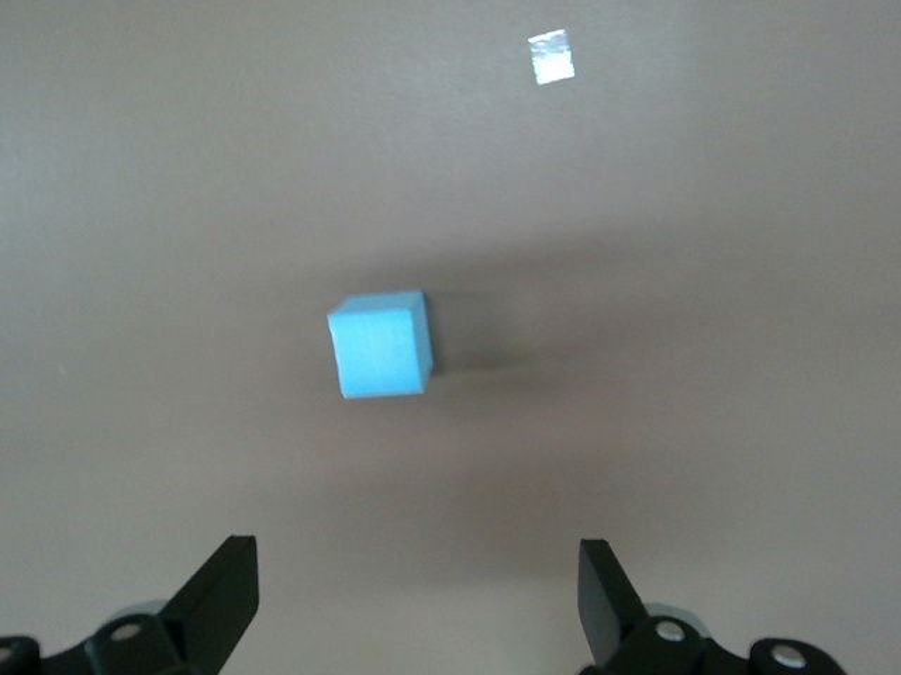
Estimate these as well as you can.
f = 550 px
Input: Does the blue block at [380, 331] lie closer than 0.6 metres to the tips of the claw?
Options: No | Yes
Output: Yes
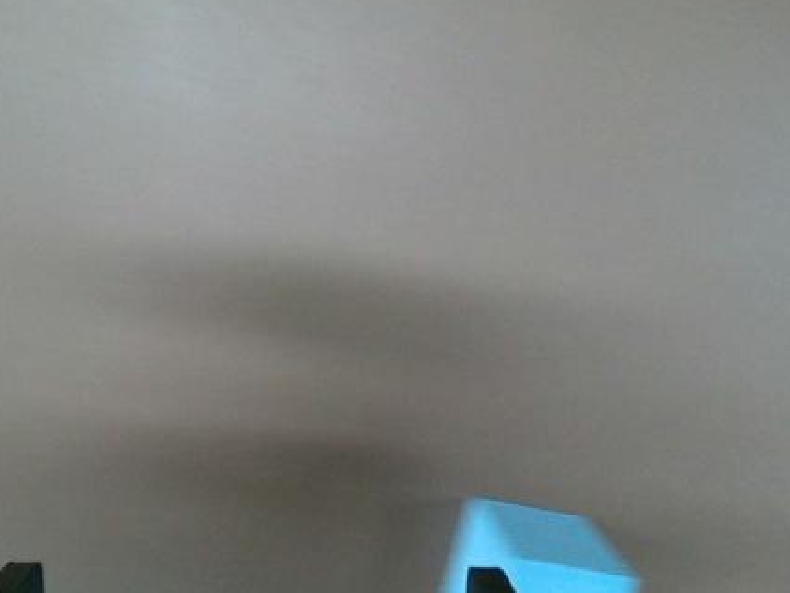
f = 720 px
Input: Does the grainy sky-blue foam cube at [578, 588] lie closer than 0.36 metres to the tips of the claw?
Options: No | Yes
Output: Yes
